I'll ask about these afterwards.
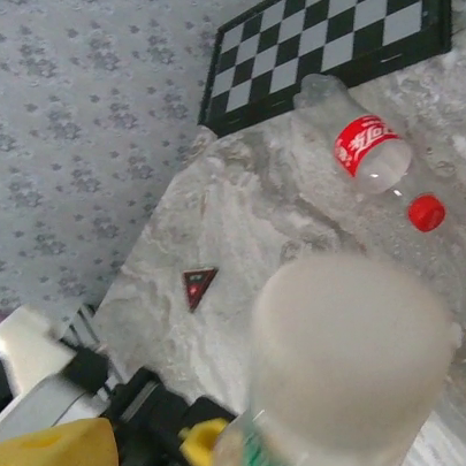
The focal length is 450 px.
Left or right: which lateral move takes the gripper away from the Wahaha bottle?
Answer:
left
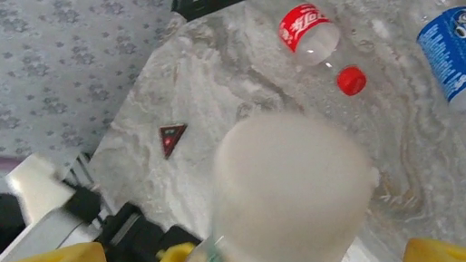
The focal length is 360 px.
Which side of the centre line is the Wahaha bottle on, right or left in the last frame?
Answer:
right
